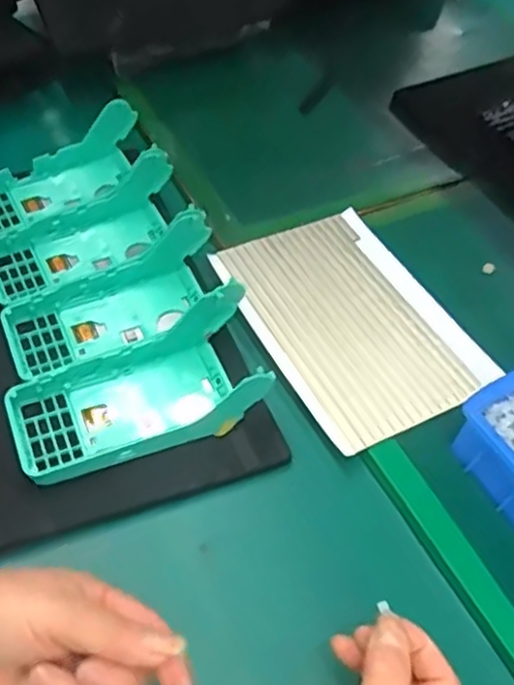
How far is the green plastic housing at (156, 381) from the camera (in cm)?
47.5
